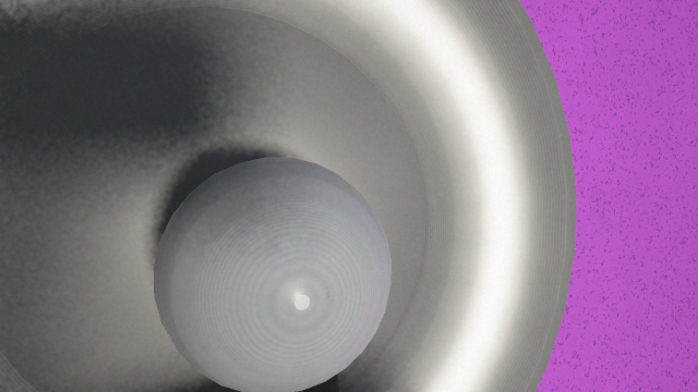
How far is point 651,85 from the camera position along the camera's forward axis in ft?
0.47

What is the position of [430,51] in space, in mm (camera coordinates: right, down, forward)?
(20, -36, 106)

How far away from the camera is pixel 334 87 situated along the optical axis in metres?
0.11

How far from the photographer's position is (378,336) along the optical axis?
11.3 centimetres

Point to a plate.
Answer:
(305, 90)

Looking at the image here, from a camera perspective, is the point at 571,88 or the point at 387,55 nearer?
the point at 387,55

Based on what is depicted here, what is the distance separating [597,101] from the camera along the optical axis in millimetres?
137

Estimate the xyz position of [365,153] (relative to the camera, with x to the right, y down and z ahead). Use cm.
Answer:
(0.4, -1.1, 10.9)

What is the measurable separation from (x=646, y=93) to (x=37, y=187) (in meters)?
0.17

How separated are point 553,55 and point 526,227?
56mm

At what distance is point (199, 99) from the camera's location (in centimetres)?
9.6

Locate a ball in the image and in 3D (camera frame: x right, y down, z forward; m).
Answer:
(273, 276), at (-0.011, 0.011, 0.061)

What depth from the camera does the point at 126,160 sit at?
9.2cm

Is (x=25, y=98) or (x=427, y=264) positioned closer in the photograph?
(x=25, y=98)

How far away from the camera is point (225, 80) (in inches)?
3.85

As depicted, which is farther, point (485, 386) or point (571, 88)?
point (571, 88)

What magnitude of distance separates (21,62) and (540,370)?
0.14 m

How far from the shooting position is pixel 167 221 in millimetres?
95

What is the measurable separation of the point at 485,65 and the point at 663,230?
0.10 m
